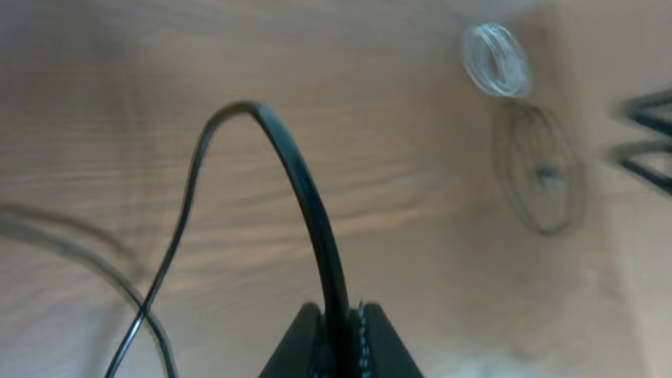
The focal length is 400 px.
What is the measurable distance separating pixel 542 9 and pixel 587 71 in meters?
0.154

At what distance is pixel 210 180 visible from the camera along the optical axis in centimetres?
30.7

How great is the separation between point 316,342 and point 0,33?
29.0 cm

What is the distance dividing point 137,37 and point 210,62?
0.055m

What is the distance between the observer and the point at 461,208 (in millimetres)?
491

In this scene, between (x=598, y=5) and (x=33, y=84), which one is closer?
(x=33, y=84)

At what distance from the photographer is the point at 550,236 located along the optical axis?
0.616 m

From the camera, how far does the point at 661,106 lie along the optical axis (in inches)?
12.80

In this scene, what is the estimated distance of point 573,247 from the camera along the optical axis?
0.659 m

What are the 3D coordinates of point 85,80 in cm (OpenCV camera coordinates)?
(-16.7, -7.2, 26.8)

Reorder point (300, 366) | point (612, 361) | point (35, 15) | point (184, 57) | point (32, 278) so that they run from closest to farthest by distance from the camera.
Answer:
1. point (300, 366)
2. point (32, 278)
3. point (35, 15)
4. point (184, 57)
5. point (612, 361)

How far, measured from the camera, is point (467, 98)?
1.802 feet

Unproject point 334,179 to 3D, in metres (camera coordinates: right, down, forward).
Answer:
(-0.002, -0.009, 0.380)

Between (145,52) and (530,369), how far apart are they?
22.15 inches

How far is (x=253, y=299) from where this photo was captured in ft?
1.016

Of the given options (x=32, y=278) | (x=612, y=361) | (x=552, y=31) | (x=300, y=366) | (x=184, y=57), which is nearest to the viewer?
(x=300, y=366)

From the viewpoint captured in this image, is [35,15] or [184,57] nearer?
[35,15]

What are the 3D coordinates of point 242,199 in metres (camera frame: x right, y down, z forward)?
(-0.074, 0.008, 0.320)

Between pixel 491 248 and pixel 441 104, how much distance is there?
7.72 inches

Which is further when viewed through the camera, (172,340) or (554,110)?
(554,110)

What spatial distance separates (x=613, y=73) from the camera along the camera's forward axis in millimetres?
707

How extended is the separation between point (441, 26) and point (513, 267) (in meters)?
0.342

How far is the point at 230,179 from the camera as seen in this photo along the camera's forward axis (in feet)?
1.040
